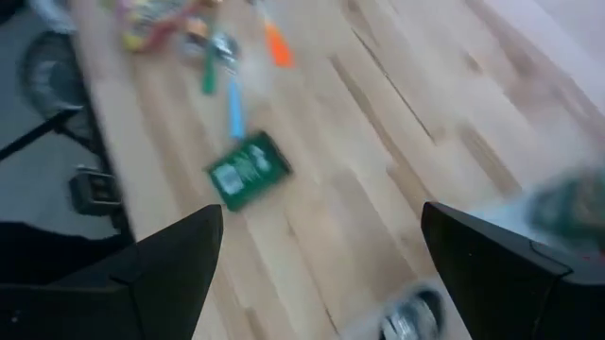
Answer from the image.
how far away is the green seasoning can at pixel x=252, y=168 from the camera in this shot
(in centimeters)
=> 33.3
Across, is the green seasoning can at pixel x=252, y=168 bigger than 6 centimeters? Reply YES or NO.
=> YES
